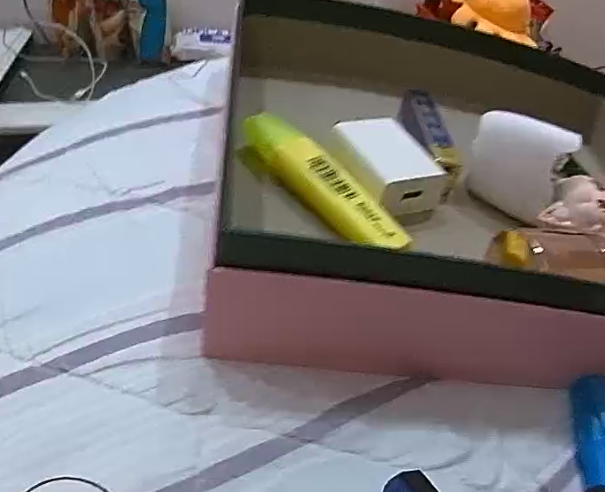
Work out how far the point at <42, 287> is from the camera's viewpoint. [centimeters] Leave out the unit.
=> 19.8
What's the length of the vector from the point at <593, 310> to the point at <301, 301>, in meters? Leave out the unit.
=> 0.112
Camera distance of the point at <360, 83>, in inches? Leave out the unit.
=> 14.4
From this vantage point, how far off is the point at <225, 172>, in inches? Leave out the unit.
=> 7.2
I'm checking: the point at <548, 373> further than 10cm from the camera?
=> Yes
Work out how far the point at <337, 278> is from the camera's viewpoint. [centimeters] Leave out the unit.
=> 17.1
